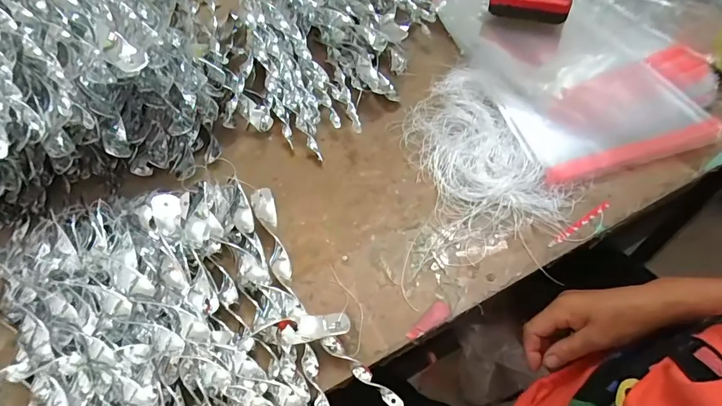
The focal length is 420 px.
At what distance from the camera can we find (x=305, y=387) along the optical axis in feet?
1.147

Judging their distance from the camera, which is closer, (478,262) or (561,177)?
(478,262)

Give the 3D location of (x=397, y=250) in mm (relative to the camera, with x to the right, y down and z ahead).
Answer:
(39, 50, 440)

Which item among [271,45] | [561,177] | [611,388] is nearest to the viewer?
[611,388]

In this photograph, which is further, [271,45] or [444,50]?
[444,50]

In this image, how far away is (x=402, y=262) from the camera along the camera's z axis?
0.430 meters

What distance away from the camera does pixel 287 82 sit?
1.821ft

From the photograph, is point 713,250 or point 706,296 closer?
point 706,296

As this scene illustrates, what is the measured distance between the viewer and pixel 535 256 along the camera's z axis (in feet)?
1.408

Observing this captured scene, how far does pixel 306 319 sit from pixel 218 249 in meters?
0.124

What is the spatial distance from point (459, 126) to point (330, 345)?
13.15 inches

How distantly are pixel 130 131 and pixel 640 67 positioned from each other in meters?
0.714

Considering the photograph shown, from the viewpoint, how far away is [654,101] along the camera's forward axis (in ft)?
1.899

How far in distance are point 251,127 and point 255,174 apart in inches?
3.33

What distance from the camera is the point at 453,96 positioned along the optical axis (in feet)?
1.952

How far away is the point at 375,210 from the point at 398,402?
207 millimetres

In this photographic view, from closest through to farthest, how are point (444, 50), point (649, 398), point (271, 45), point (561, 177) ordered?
point (649, 398)
point (561, 177)
point (271, 45)
point (444, 50)

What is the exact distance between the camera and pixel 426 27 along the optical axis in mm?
682

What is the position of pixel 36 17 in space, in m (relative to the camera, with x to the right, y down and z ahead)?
(-0.307, -0.176, 0.393)

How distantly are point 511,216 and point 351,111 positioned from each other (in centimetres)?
23.5

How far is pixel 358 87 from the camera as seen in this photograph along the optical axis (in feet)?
1.938

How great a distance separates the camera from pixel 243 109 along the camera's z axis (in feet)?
1.769

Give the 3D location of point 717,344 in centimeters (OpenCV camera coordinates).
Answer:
(24.5, 9.8, 28.6)
